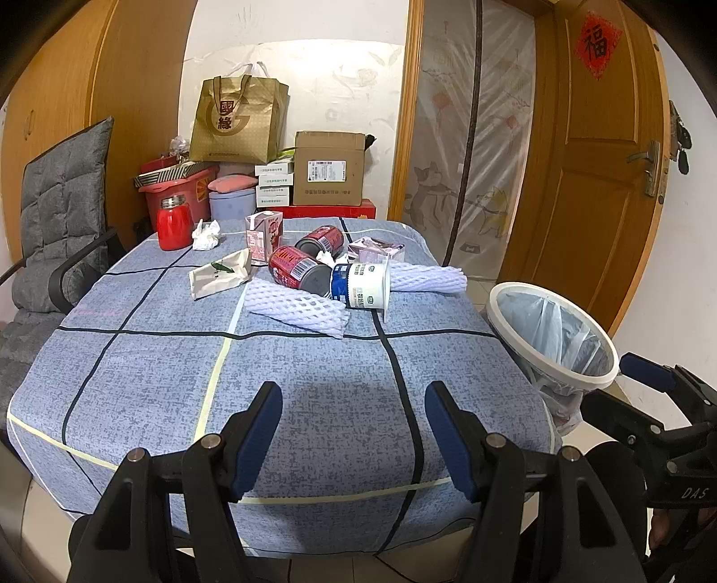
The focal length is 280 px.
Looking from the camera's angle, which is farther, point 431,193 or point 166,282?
point 431,193

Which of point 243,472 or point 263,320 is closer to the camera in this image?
point 243,472

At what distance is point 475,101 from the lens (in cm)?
103.3

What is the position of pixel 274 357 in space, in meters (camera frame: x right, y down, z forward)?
(-0.072, 0.039, 0.236)

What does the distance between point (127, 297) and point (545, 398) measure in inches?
22.65

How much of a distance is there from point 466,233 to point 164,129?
1637 mm

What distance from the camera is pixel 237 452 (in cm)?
6.9

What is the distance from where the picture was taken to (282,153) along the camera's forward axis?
0.867 meters

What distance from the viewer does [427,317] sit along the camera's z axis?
0.311m

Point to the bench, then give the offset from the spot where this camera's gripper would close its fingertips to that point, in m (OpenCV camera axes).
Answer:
(313,381), offset (-0.034, 0.022, 0.090)

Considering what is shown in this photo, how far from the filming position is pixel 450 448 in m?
0.083

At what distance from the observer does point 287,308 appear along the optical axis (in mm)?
267

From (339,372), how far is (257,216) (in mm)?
276

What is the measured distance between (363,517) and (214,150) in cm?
101.9

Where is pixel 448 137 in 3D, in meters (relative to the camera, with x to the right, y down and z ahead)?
(0.486, -0.917, 1.166)

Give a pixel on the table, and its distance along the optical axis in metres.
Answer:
(313, 403), 0.202 metres

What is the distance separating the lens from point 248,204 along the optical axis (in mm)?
875

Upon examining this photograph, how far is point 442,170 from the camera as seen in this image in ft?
4.169

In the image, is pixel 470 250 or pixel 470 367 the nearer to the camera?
pixel 470 367
